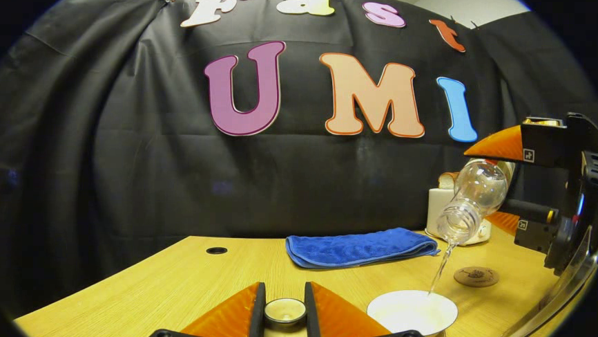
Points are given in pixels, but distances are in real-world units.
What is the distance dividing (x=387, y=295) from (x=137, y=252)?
711 mm

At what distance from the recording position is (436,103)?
26.36 inches

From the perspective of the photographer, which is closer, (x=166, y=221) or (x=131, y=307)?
(x=131, y=307)

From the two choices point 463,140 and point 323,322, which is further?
point 463,140

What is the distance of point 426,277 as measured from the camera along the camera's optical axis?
11.38 inches

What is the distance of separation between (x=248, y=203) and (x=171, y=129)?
1.188 ft

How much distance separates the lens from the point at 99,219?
46.2 centimetres

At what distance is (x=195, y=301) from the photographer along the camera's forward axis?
8.78 inches

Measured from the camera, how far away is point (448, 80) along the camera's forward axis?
68.2cm

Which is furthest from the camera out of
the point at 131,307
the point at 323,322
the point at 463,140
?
the point at 463,140

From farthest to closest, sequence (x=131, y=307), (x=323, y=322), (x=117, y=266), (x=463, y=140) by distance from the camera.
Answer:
(x=463, y=140)
(x=117, y=266)
(x=131, y=307)
(x=323, y=322)

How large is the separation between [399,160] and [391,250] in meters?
0.343

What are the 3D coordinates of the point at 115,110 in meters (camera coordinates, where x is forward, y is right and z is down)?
(0.506, -0.577, -0.235)

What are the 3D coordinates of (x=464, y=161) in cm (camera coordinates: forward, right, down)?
(65.2, 61.1, -4.8)

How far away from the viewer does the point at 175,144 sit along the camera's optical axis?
0.608 m

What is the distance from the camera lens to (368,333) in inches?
2.68

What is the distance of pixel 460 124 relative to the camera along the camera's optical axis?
660 mm

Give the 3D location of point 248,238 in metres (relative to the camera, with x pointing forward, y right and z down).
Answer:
(0.615, -0.151, 0.235)

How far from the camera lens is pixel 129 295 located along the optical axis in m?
0.194

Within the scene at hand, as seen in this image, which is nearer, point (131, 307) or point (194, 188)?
point (131, 307)

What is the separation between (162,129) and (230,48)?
1.281 feet

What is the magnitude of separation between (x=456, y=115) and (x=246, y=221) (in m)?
0.865

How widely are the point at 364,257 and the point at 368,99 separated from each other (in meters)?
0.520
